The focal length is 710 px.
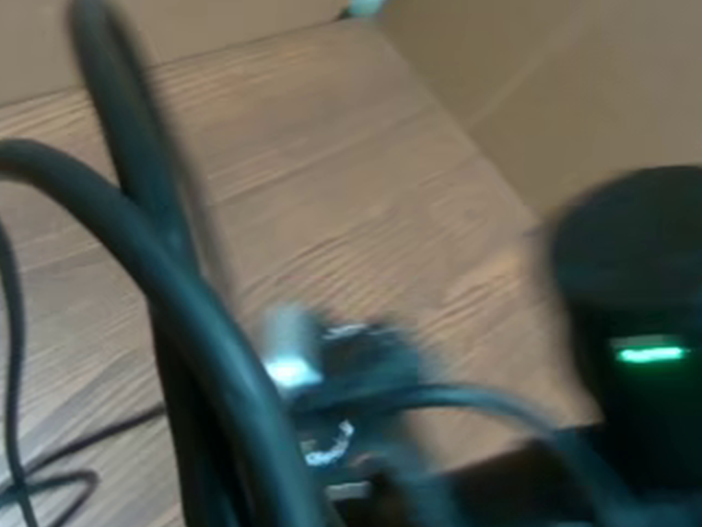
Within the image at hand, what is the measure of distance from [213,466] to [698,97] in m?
0.87

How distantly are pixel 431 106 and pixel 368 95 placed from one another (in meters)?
0.11

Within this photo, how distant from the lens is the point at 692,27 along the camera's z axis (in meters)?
0.80

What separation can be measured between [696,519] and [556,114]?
2.555 ft

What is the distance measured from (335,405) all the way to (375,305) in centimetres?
56.7

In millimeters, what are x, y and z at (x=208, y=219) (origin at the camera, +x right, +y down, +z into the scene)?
(-140, -43, 682)

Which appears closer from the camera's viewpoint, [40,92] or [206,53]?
[40,92]

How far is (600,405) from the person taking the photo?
195 mm

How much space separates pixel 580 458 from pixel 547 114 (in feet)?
2.54

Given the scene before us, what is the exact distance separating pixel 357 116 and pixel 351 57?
4.22 inches

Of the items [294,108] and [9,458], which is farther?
[294,108]

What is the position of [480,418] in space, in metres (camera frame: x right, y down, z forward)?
(0.129, 0.159, 0.747)

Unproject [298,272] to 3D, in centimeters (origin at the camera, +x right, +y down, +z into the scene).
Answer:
(-5.4, 0.9, 71.3)

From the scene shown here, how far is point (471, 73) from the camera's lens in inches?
38.07

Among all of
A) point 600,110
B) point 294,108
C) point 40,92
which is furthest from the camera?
point 600,110

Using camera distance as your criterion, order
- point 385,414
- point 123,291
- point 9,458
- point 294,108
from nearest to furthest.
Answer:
point 385,414 → point 9,458 → point 123,291 → point 294,108

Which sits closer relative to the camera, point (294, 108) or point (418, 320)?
point (418, 320)

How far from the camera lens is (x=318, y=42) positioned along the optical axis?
3.027 ft

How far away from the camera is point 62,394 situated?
20.60 inches

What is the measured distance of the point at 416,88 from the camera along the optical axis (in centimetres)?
99.2

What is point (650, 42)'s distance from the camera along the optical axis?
0.83m

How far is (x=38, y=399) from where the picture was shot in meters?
0.51

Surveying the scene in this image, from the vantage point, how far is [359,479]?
7.43 inches
